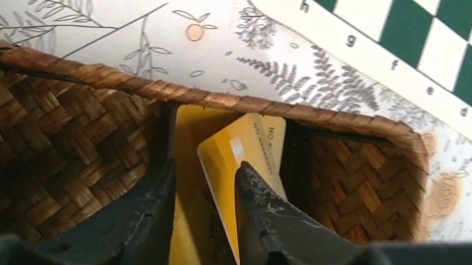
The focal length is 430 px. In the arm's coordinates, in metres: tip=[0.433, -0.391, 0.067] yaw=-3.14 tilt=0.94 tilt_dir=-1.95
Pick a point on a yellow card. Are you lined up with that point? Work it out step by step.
Yellow card: pixel (237, 145)
Where the gripper would land if lowered vertically: (181, 163)
Offset right in the image ~ 0.020 m
Offset up in the image ~ 0.006 m
Image right, in the arm's axes = (cos(yaw), sin(yaw)) = (cos(-3.14), sin(-3.14)) = (-1.000, -0.002)
Image up, in the arm's axes = (-sin(yaw), cos(yaw)) = (0.002, -1.000)
Move = offset right * image right + offset up * image up = 0.020 * (-1.000, -0.002) + 0.006 * (0.002, -1.000) = (-0.020, -0.006) m
Goal = tip + move = (0.433, -0.391) + (-0.020, -0.006) = (0.413, -0.397) m
Distance to move = sqrt((-0.020)**2 + (-0.006)**2) = 0.021 m
Lined up (within 0.02 m)? 0.021 >= 0.02, so no
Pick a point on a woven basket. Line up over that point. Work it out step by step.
Woven basket: pixel (59, 138)
Where the gripper would land if lowered vertically: (181, 163)
Offset right in the image ~ -0.042 m
Offset up in the image ~ 0.008 m
Image right, in the arm's axes = (cos(yaw), sin(yaw)) = (cos(-3.14), sin(-3.14)) = (-1.000, -0.002)
Image up, in the arm's axes = (-sin(yaw), cos(yaw)) = (0.002, -1.000)
Move = offset right * image right + offset up * image up = -0.042 * (-1.000, -0.002) + 0.008 * (0.002, -1.000) = (0.042, -0.008) m
Goal = tip + move = (0.433, -0.391) + (0.042, -0.008) = (0.475, -0.399) m
Distance to move = sqrt(0.042**2 + (-0.008)**2) = 0.043 m
Lined up already (within 0.02 m)? 0.043 >= 0.02, so no
